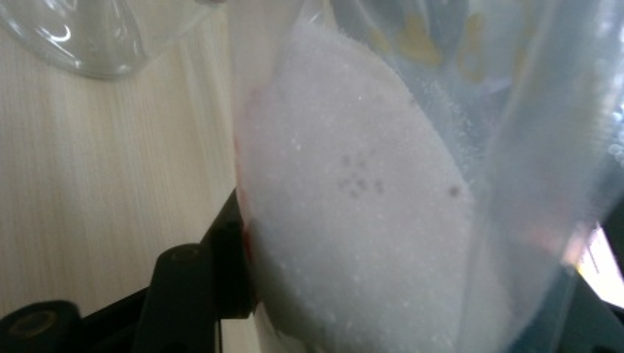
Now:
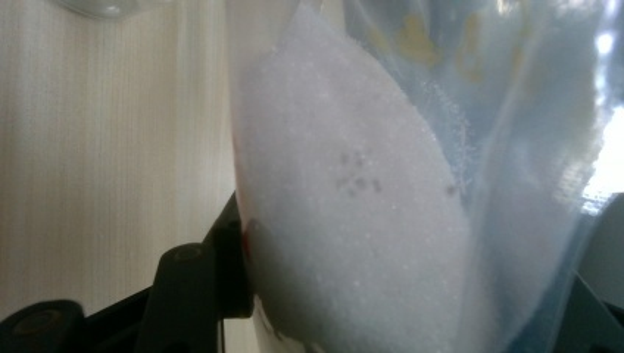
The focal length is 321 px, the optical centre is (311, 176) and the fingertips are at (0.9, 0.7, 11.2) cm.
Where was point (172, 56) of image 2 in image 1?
[186, 98]
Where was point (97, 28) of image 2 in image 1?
[115, 87]
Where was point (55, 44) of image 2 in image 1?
[81, 110]
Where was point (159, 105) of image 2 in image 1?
[184, 145]
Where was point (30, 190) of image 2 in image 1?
[86, 248]
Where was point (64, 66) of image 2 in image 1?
[92, 128]
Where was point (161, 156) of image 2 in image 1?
[196, 193]
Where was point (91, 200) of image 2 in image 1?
[141, 247]
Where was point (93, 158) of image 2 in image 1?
[135, 207]
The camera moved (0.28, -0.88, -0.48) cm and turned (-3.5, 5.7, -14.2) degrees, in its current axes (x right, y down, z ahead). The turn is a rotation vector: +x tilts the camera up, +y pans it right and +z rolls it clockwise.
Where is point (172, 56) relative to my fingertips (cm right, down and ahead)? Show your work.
In image 1: (186, 98)
Lens distortion: small
Without the rotation = (186, 98) rotated by (3.5, -5.7, 14.2) degrees = (172, 39)
Disparity in y = 39 - 56 = -17 px
Pixels from centre = 39 - 176 = -137 px
Depth = (focal length * move down - pixels from centre * move ahead) / disparity = (321 * (-0.88) - (-137) * (-0.48)) / (-17) = (-282.48 - 65.76) / (-17) = -348.24 / (-17) = 20.5 cm
Right of the camera = (x - centre x) * depth / focal length = (172 - 311) * 20.5 / 321 = -8.9 cm
Down from the camera = (y - centre y) * depth / focal length = (56 - 176) * 20.5 / 321 = -7.7 cm
From the fingertips = (right, down, depth) - fingertips = (-8.9, -7.7, 20.5) - (0.9, 0.7, 11.2) = (-9.8, -8.4, 9.3) cm
Between the fingers? no
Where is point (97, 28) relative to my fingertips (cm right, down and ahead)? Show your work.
In image 1: (115, 87)
Lens distortion: small
Without the rotation = (115, 87) rotated by (3.5, -5.7, 14.2) degrees = (97, 5)
Disparity in y = 5 - 28 = -23 px
Pixels from centre = 5 - 176 = -171 px
Depth = (focal length * move down - pixels from centre * move ahead) / disparity = (321 * (-0.88) - (-171) * (-0.48)) / (-23) = (-282.48 - 82.08) / (-23) = -364.56 / (-23) = 15.9 cm
Right of the camera = (x - centre x) * depth / focal length = (97 - 311) * 15.9 / 321 = -10.6 cm
Down from the camera = (y - centre y) * depth / focal length = (28 - 176) * 15.9 / 321 = -7.3 cm
From the fingertips = (right, down, depth) - fingertips = (-10.6, -7.3, 15.9) - (0.9, 0.7, 11.2) = (-11.5, -8.0, 4.7) cm
Between the fingers? no
